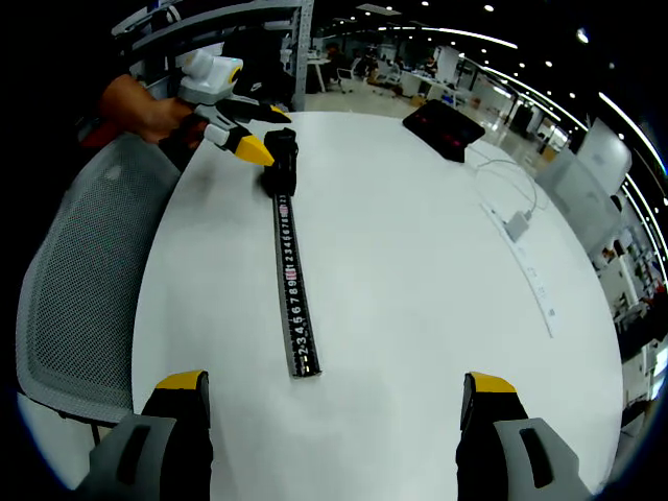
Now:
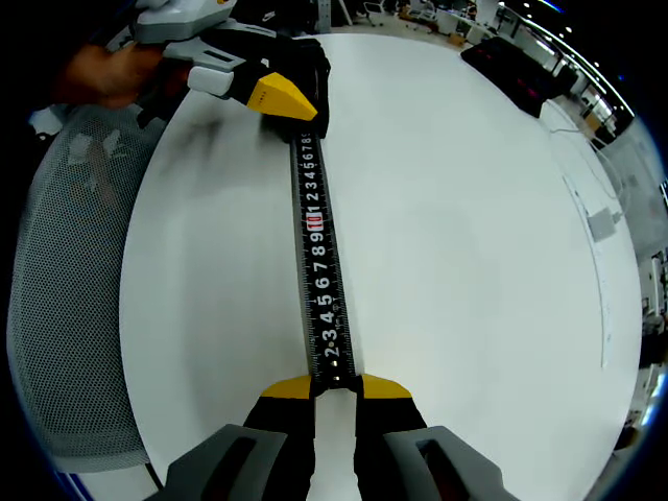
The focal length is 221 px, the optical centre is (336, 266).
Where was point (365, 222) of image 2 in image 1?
[314, 239]
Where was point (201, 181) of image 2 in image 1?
[214, 215]
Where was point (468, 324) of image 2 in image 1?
[383, 292]
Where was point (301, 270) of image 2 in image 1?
[278, 259]
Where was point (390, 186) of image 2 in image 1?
[330, 220]
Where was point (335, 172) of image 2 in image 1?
[298, 214]
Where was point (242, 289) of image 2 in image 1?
[241, 274]
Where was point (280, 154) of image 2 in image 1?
[266, 205]
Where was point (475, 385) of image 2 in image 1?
[399, 333]
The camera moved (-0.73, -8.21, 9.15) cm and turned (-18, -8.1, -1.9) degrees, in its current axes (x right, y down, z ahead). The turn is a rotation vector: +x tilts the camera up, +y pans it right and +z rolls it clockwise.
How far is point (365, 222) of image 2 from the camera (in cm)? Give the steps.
In image 1: (314, 239)
Lens distortion: small
Corrected for the turn = (314, 239) rotated by (18, 8.1, 1.9) degrees = (347, 163)
Parallax in y = 163 - 222 = -59 px
Pixels from centre = 163 - 266 = -103 px
Depth = (focal length · move down - pixels from centre · move ahead) / parallax = (221 · (-8.21) - (-103) · 9.15) / (-59) = (-1814.41 - (-942.45)) / (-59) = -871.96 / (-59) = 14.8 cm
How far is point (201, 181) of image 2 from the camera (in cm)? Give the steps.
In image 1: (214, 215)
Lens distortion: too large to triangulate
Depth ≈ 16.3 cm
